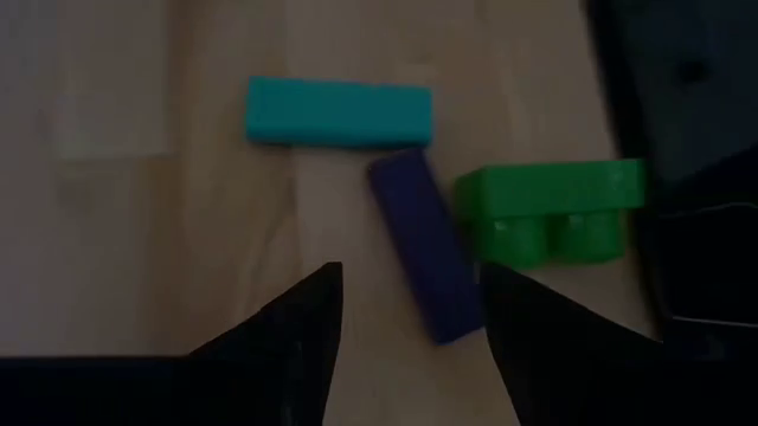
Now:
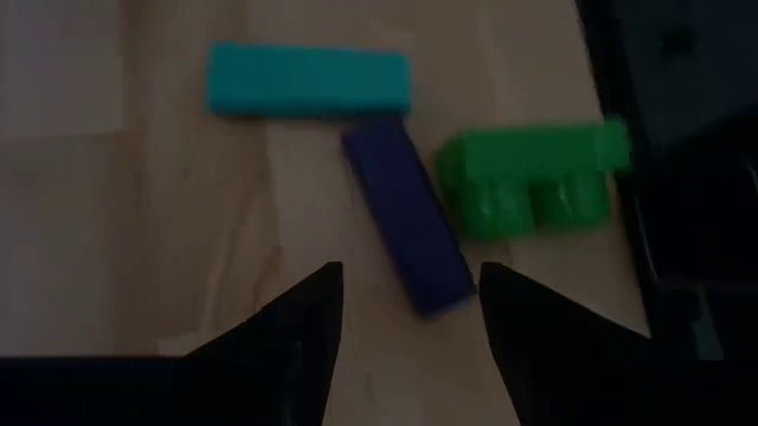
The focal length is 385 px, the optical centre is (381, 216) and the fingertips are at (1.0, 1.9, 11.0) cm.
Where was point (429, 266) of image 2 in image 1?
[445, 293]
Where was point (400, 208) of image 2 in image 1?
[420, 237]
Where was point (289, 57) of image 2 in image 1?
[321, 91]
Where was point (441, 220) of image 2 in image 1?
[458, 249]
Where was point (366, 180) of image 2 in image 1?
[389, 209]
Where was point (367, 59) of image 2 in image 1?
[393, 95]
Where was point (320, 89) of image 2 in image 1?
[348, 121]
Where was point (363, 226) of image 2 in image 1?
[384, 251]
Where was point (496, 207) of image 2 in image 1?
[513, 238]
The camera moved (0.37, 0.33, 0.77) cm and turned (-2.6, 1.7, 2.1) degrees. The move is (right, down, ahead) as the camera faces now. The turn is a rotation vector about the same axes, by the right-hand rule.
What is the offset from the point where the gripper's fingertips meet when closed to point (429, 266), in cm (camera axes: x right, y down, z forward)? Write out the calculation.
Same point in image 1: (445, 293)
Lens distortion: small
Without the rotation = (445, 293) rotated by (2.6, -1.7, -2.1) degrees = (435, 273)
Shift in y = 273 - 266 = 7 px, too small to triangulate
Depth ≈ 14.0 cm
Right of the camera = (x - centre x) * depth / focal length = (429 - 381) * 14.0 / 385 = 1.7 cm
Down from the camera = (y - centre y) * depth / focal length = (266 - 216) * 14.0 / 385 = 1.8 cm
Offset = (right, down, depth) - fingertips = (1.7, 1.8, 14.0) - (1.0, 1.9, 11.0) = (0.7, -0.1, 3.0) cm
If I closed now, would that point be between the fingertips? no
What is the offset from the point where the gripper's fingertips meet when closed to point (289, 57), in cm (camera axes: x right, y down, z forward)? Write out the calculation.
Same point in image 1: (321, 91)
Lens distortion: small
Without the rotation = (321, 91) rotated by (2.6, -1.7, -2.1) degrees = (303, 73)
Shift in y = 73 - 57 = 16 px
Pixels from centre = 73 - 216 = -143 px
Depth = (focal length * move down - pixels from centre * move ahead) / shift = (385 * 0.33 - (-143) * 0.77) / 16 = (127.05 - (-110.11)) / 16 = 237.16 / 16 = 14.8 cm
Right of the camera = (x - centre x) * depth / focal length = (289 - 381) * 14.8 / 385 = -3.5 cm
Down from the camera = (y - centre y) * depth / focal length = (57 - 216) * 14.8 / 385 = -6.1 cm
Offset = (right, down, depth) - fingertips = (-3.5, -6.1, 14.8) - (1.0, 1.9, 11.0) = (-4.5, -8.0, 3.8) cm
If I closed now, would that point be between the fingertips? no
